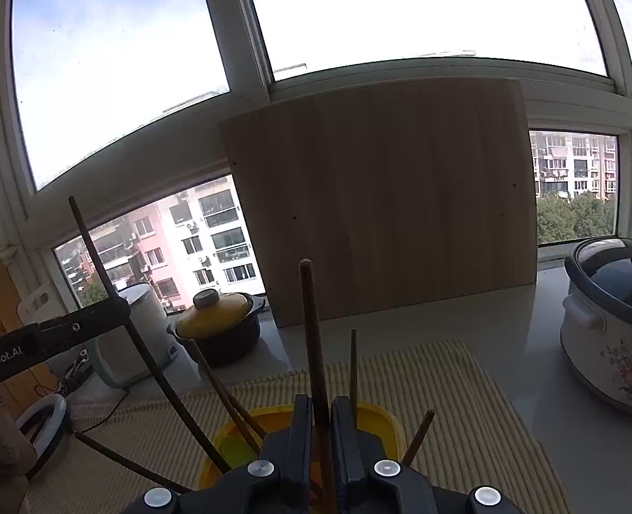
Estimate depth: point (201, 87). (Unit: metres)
~0.563 m
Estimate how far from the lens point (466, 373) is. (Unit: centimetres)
~39.9 cm
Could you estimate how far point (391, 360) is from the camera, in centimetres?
~46.2 cm
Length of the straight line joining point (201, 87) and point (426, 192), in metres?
~0.468 m
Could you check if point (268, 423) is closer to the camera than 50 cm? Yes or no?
yes
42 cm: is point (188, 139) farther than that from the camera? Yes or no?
yes
